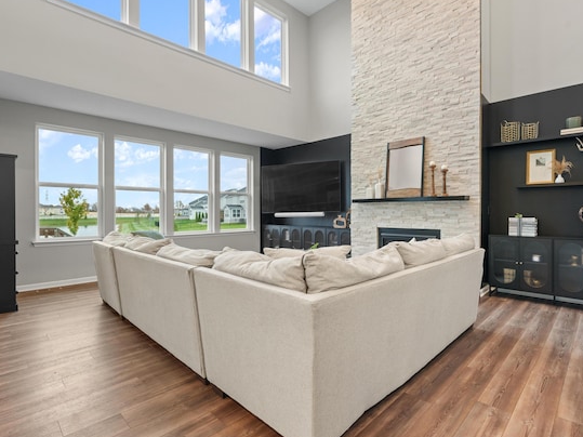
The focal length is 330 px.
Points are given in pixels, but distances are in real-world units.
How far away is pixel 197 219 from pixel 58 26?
3.72m

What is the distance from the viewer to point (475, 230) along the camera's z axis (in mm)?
4198

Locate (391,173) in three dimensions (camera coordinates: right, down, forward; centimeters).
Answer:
(156, -70, 506)

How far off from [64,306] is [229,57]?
15.5ft

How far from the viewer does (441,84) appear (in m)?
4.50

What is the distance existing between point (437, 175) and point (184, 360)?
13.0 feet

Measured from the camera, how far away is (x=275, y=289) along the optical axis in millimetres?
1498

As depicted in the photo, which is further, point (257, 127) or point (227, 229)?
point (227, 229)

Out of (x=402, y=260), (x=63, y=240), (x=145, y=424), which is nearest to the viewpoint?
(x=145, y=424)

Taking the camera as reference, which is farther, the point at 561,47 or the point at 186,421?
the point at 561,47

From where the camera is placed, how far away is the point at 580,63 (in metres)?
3.81

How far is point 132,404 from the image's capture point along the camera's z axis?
6.24 feet

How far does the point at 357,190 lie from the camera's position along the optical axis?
18.2 feet

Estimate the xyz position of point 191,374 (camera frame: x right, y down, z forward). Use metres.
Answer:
(-0.67, 1.05, 2.24)

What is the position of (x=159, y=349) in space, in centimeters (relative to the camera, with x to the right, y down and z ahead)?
(-104, 104, 265)

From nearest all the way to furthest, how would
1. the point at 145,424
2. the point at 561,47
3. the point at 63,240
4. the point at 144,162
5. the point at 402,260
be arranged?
the point at 145,424, the point at 402,260, the point at 561,47, the point at 63,240, the point at 144,162

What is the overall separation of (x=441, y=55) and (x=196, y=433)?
200 inches

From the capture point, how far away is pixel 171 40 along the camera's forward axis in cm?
505

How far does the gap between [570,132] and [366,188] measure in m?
2.69

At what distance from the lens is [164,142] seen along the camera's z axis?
6171mm

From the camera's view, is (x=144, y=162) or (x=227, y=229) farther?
(x=227, y=229)

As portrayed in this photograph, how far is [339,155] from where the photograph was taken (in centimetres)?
654

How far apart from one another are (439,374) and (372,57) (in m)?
4.86
